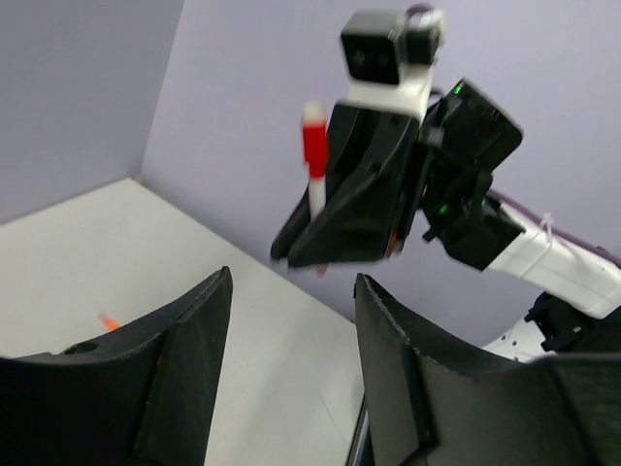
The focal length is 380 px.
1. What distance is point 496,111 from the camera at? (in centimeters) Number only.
29.1
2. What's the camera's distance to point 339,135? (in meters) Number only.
0.255
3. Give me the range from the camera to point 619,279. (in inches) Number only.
15.6
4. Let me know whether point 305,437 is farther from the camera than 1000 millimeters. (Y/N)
N.
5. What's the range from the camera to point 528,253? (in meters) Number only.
0.371
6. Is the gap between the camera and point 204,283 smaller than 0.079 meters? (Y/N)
N.
